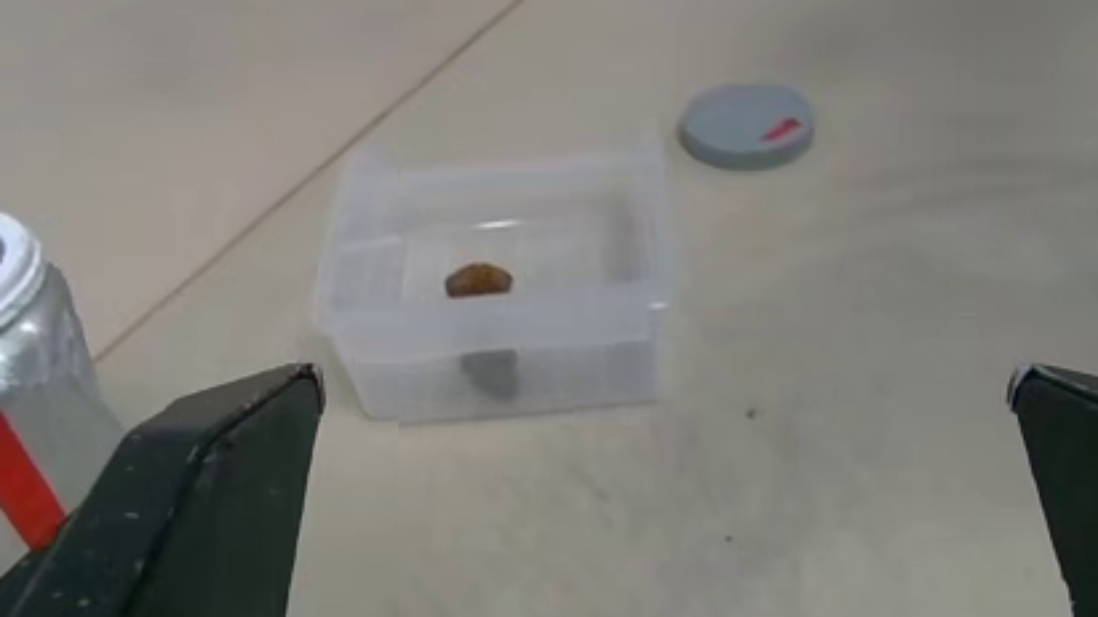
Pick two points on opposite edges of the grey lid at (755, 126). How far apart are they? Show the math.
True span ≈ 4.8 cm
Endpoints: (677, 126), (813, 126)
Span in the image = 813 - 677 = 136 px
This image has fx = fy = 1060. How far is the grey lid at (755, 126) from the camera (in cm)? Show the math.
Depth = focal length · true span / span in the image = 1060 · 4.8 / 136 = 37.4 cm
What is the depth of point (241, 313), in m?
0.34
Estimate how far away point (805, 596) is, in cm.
24.1
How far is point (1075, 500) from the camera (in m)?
0.09
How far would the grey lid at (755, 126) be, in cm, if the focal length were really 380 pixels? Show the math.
Depth = focal length · true span / span in the image = 380 · 4.8 / 136 = 13.4 cm
